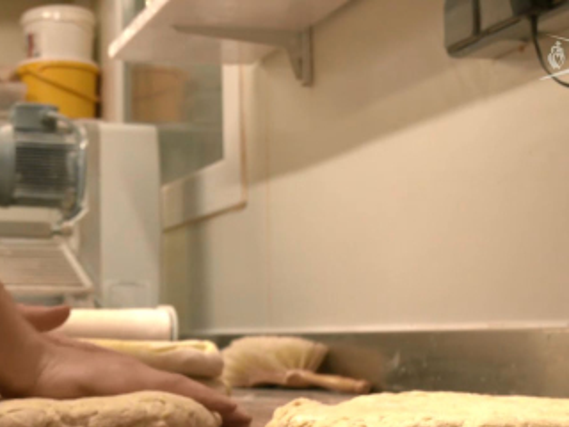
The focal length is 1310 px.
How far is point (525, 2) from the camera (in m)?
1.400
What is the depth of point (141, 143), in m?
2.330
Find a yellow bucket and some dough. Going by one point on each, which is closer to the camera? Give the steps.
Yellow bucket: pixel (63, 86), depth ~ 309.8 cm
Dough: pixel (45, 420), depth ~ 125.0 cm
Comparison: 125.0 < 309.8
Answer: dough
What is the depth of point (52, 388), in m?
1.305
